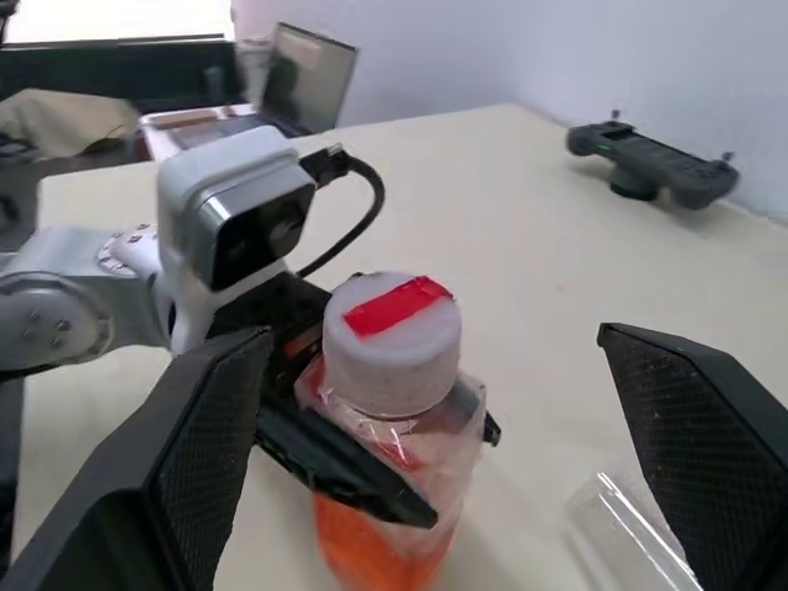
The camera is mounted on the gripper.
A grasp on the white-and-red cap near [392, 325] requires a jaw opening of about 36mm.
